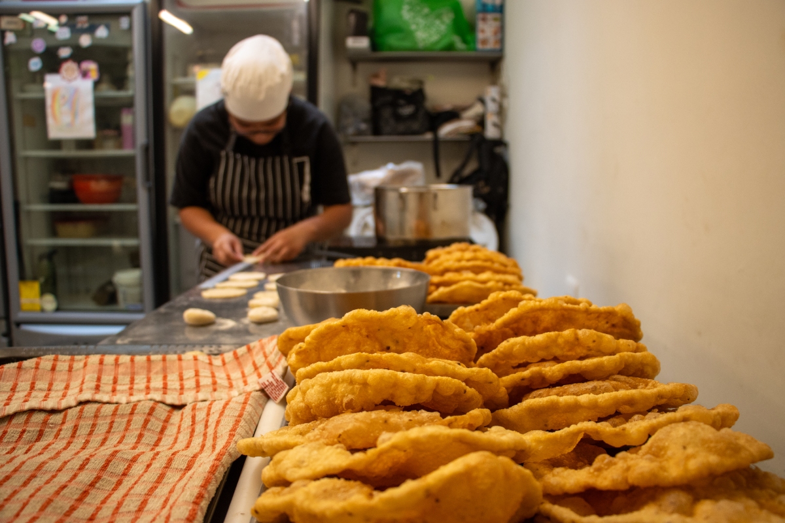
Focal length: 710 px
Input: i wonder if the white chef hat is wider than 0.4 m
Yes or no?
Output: No.
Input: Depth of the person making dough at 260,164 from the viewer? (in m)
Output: The distance from the camera to the person making dough at 260,164 is 2.13 m.
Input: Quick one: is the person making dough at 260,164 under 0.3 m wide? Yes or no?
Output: No.
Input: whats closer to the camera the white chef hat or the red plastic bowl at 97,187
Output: Of the red plastic bowl at 97,187 and the white chef hat, the one nearer the lens is the white chef hat.
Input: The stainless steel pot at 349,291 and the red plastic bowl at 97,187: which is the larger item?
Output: Out of the stainless steel pot at 349,291 and the red plastic bowl at 97,187, the one that is bigger in person is the stainless steel pot.
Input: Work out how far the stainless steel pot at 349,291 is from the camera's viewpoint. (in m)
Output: The distance between the lens and the stainless steel pot at 349,291 is 1.14 m.
